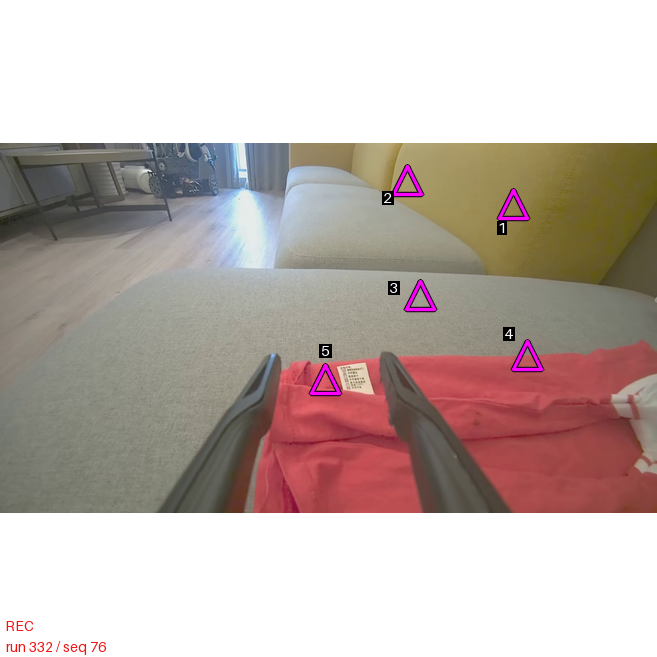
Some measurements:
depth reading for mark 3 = 36.1 cm
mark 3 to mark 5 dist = 22.6 cm
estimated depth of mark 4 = 25.3 cm
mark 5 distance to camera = 20.6 cm
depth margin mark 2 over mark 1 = 62.2 cm
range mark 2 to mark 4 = 129.1 cm
